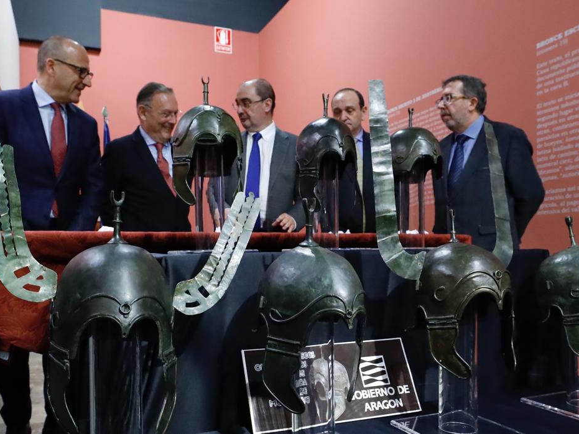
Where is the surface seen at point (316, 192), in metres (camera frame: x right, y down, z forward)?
(0.12, -0.11, 2.57)

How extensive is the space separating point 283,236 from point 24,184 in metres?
1.44

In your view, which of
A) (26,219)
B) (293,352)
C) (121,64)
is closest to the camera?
(293,352)

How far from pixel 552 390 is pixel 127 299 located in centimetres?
214

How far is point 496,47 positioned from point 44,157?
3.56m

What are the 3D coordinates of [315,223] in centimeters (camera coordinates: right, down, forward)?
(12, 3, 260)

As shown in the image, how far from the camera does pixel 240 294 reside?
2151 mm

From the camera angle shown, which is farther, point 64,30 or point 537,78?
point 64,30

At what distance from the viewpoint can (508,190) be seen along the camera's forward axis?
373 cm

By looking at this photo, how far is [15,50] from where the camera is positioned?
746 centimetres

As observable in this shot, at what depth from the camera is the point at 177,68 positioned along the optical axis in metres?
8.61

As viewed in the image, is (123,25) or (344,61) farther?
(123,25)

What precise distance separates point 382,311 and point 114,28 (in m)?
7.33

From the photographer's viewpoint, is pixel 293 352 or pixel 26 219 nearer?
pixel 293 352

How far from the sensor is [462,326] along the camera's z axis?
213 centimetres

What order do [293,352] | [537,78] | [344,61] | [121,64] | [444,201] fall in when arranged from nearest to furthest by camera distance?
[293,352] → [444,201] → [537,78] → [344,61] → [121,64]

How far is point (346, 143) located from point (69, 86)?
5.87 ft

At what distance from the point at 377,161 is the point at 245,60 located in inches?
295

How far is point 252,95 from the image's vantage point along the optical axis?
3739 mm

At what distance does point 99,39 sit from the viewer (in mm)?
8147

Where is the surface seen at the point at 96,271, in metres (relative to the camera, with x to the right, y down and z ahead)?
(-0.54, 0.15, 1.57)

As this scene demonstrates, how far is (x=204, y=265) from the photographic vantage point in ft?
6.38

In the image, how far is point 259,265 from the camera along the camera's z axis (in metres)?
2.18
